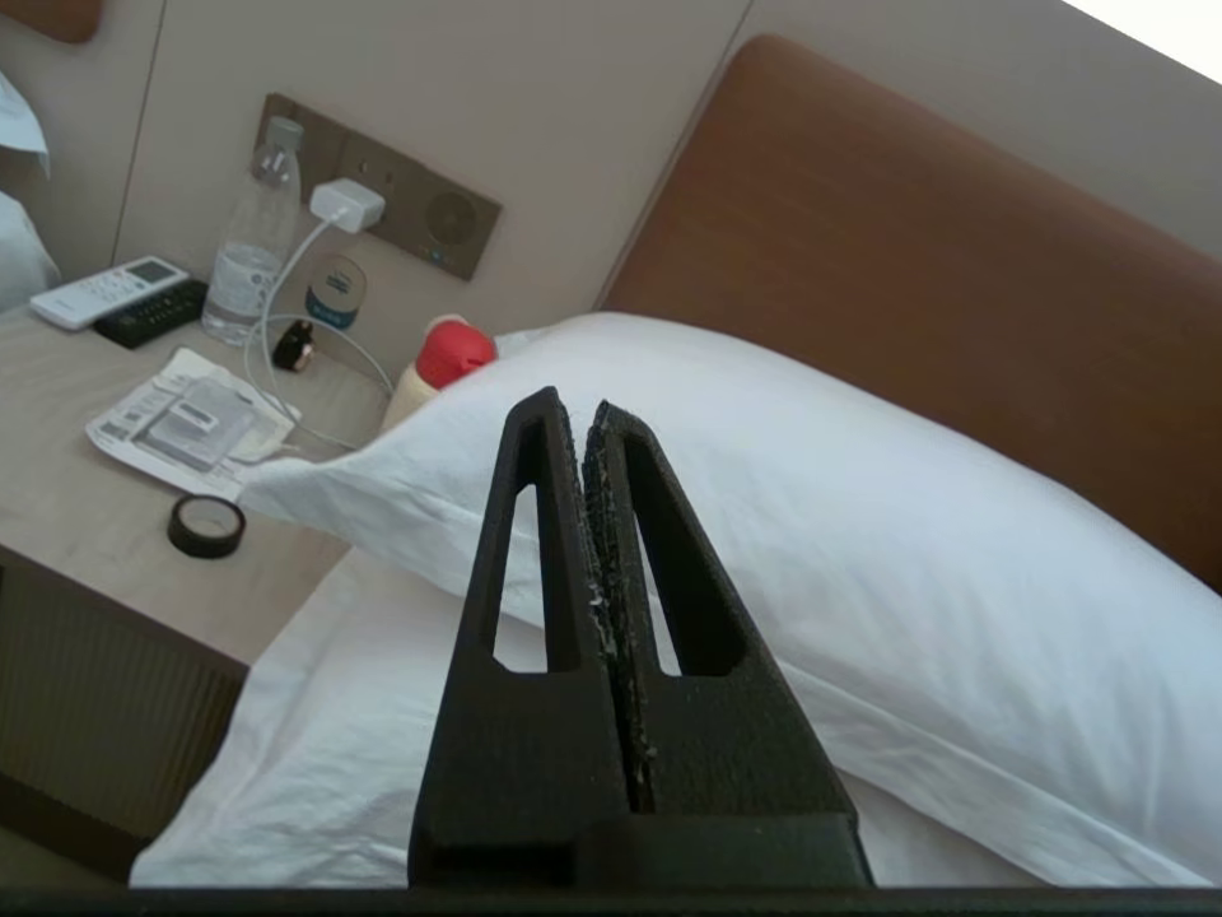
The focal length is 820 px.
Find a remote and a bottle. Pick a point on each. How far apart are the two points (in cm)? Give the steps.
Remote: at (75, 303), depth: about 85.0 cm
Bottle: at (256, 243), depth: about 90.3 cm
Offset in the image plane: about 18.8 cm
Depth offset = 90.3 - 85.0 = 5.3 cm
Distance = sqrt(offset in the image plane^2 + depth offset^2) = sqrt(18.8^2 + 5.3^2) = 19.5 cm
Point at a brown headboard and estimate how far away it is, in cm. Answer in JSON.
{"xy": [856, 240], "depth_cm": 79.6}
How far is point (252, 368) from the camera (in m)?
0.902
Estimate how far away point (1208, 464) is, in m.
0.815
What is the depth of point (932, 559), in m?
0.514
